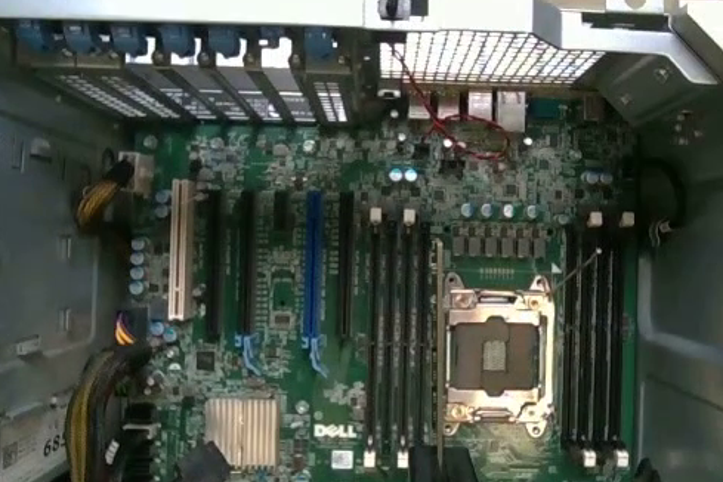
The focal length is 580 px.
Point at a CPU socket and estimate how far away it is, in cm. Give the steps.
Pixel: (501, 331)
Edge pixels: (499, 290), (499, 420)
Span in the image = 420 - 290 = 130 px
Actual span: about 8.2 cm
Distance = focal length * actual span / span in the image = 580 * 8.2 / 130 = 36.6 cm
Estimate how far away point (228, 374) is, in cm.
36.8
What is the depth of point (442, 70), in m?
0.321
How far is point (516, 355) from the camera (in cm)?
37.1
